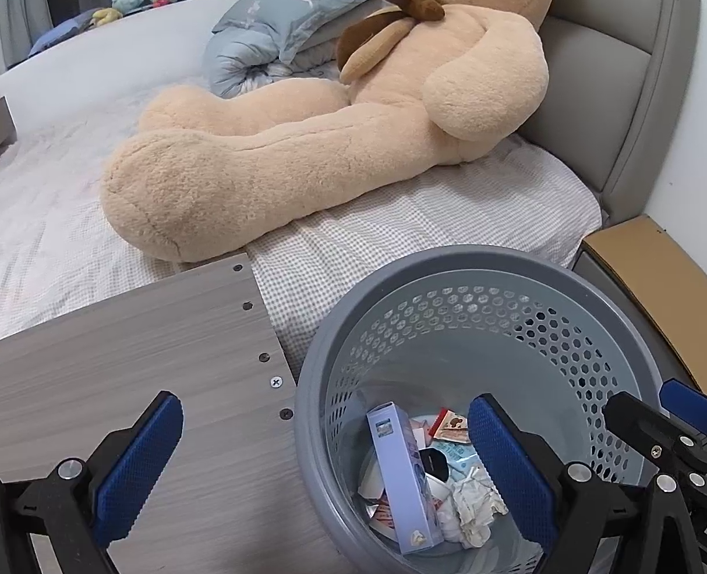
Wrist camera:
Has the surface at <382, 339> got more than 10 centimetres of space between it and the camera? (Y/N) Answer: Y
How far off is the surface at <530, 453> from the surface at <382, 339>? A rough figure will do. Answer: 22 centimetres
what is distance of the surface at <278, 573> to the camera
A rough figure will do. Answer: 14 centimetres
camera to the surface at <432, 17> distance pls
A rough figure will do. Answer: 54 centimetres
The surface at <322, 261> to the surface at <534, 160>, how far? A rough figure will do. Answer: 57 centimetres
